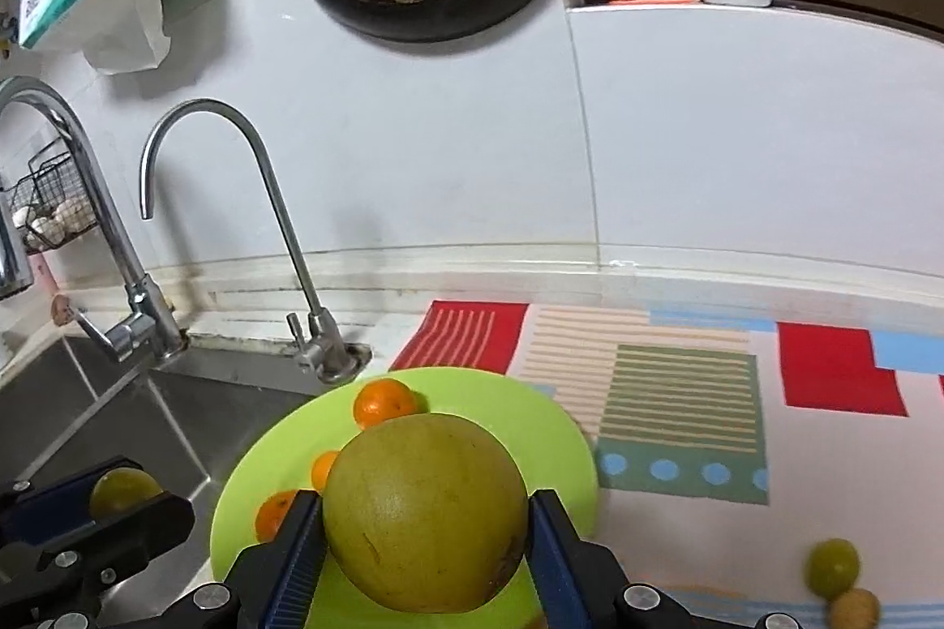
The real width of the large yellow-green fruit located at (x=424, y=512) is roughly 4.5 cm.
Of the pair the small green fruit located at (x=832, y=565) and the patterned mat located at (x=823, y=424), the one farther out is the patterned mat.
